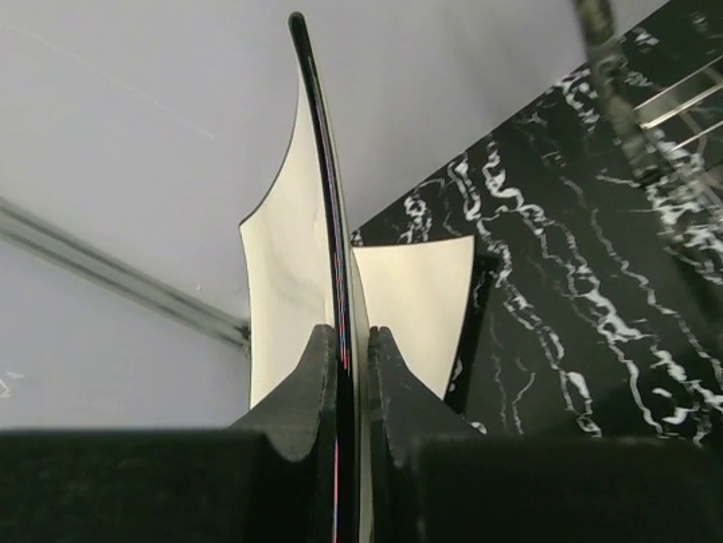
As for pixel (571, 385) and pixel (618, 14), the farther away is pixel (618, 14).
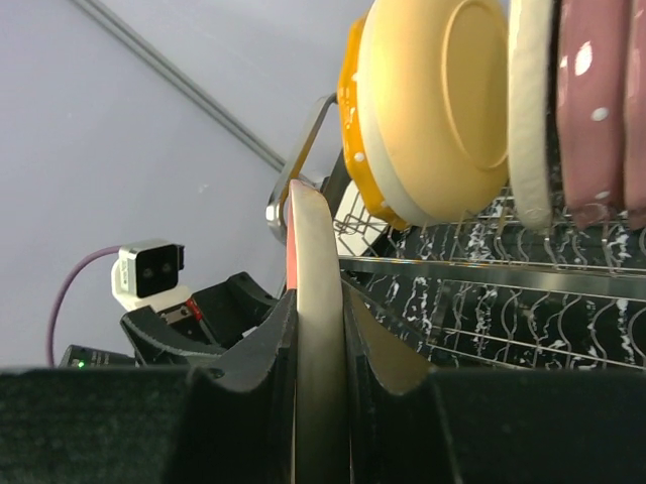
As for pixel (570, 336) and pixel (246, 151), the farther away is pixel (246, 151).
